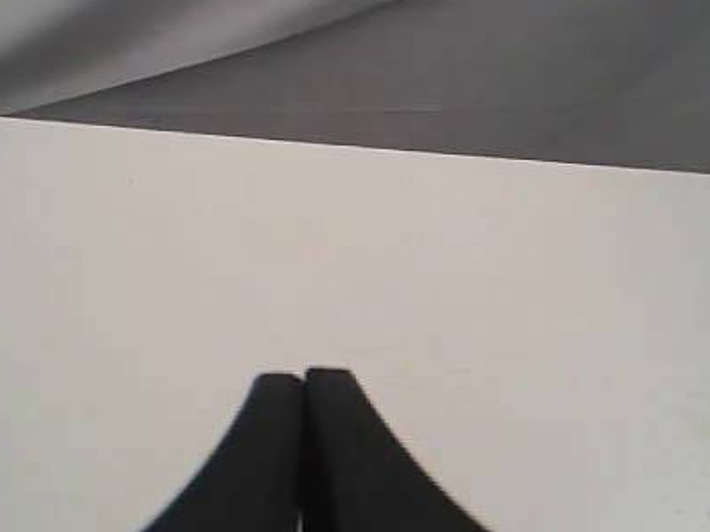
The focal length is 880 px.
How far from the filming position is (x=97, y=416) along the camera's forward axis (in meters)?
0.39

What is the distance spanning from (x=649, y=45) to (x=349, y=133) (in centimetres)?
38.7

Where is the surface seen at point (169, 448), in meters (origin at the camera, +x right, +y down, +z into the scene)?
(-0.080, 0.079, 0.383)

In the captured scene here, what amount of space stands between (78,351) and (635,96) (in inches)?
36.21

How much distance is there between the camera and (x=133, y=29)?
1.06 metres

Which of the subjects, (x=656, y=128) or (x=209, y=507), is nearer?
(x=209, y=507)

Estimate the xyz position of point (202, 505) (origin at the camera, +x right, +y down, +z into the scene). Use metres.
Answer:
(-0.014, 0.022, 0.081)

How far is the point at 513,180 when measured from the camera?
646mm

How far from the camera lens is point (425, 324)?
1.588 feet

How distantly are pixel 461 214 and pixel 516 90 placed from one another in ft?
1.98

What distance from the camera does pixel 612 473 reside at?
0.40 meters

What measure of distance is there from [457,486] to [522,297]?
6.31 inches

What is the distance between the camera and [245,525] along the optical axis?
7.7 centimetres

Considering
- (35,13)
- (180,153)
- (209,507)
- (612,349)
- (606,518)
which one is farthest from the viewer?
(35,13)

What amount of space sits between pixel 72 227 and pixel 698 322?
36.7 centimetres

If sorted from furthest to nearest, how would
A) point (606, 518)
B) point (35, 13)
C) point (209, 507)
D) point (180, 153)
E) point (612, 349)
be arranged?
point (35, 13)
point (180, 153)
point (612, 349)
point (606, 518)
point (209, 507)

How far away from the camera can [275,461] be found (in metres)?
0.09

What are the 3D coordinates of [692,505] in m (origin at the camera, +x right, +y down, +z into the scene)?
(0.143, 0.102, 0.394)

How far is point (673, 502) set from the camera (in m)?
0.40

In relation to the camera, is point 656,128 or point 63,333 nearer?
point 63,333

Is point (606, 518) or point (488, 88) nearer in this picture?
point (606, 518)

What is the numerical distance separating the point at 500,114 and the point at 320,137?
0.774 feet

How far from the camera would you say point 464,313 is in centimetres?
49.7
